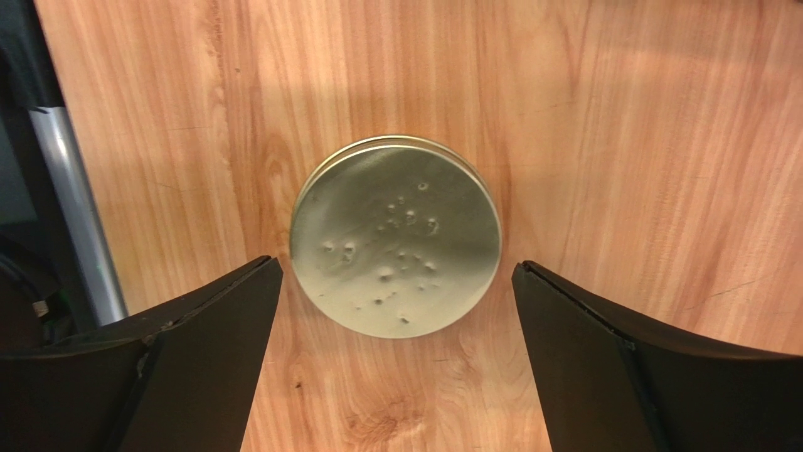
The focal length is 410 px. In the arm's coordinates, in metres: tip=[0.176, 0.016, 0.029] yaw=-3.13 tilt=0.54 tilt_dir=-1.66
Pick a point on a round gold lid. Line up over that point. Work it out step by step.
Round gold lid: at (396, 235)
Going straight down, the gripper lands at: (393, 259)
Offset right in the picture ~ 0.002 m
Offset up in the picture ~ 0.010 m
Picture right, in the arm's axes = (cos(yaw), sin(yaw)) = (cos(-3.13), sin(-3.13)) = (-1.000, -0.012)
Picture up, in the arm's axes = (-sin(yaw), cos(yaw)) = (0.012, -1.000)
Move = offset right * picture right + offset up * picture up = 0.002 * (-1.000, -0.012) + 0.010 * (0.012, -1.000) = (-0.002, -0.010) m
New position = tip + move = (0.176, 0.016) + (-0.002, -0.010) = (0.174, 0.006) m
Distance to move = sqrt((-0.002)**2 + (-0.010)**2) = 0.010 m
Lined up to begin with (within 0.02 m)? 0.010 < 0.02, so yes
